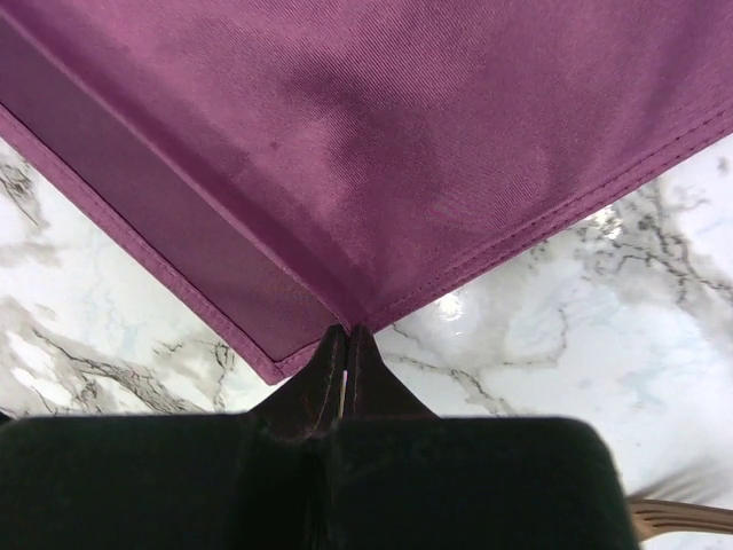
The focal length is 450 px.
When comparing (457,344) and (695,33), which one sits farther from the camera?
(457,344)

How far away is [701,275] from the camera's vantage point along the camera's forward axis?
5.24 inches

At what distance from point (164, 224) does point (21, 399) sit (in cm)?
13.1

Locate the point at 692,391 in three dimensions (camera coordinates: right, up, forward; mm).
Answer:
(112, -40, 155)

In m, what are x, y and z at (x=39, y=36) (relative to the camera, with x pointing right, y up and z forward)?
(-0.091, 0.066, 0.123)

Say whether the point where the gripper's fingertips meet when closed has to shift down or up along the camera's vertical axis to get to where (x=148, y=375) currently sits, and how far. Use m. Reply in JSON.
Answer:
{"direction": "down", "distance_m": 0.021}

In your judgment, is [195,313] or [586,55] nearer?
[586,55]

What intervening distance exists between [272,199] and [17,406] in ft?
0.566

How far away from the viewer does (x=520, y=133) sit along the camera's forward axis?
0.389 feet

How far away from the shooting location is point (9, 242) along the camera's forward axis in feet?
0.525

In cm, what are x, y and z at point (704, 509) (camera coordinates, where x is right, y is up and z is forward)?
(13.5, -9.3, 17.9)

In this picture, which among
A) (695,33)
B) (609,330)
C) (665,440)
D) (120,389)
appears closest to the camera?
(695,33)

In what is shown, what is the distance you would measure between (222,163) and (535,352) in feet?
0.392

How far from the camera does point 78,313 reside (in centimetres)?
17.3

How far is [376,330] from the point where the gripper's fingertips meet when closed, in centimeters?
1.0

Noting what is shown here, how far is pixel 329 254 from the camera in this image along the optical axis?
0.474ft

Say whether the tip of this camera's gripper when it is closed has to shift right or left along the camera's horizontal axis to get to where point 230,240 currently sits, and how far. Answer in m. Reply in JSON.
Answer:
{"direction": "left", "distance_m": 0.039}

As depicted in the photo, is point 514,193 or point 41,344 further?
point 41,344

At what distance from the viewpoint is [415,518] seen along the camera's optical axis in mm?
29

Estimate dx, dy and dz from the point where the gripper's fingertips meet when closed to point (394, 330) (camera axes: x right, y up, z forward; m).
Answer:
(0.015, 0.001, 0.008)

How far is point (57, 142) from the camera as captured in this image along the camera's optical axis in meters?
0.138

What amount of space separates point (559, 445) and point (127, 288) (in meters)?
0.167

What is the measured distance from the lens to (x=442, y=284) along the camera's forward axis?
143 mm

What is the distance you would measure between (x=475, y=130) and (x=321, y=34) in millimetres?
47

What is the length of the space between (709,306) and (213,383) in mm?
178

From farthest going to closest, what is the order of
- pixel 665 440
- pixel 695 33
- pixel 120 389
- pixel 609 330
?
pixel 120 389 → pixel 665 440 → pixel 609 330 → pixel 695 33

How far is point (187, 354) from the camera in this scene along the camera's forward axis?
0.176 metres
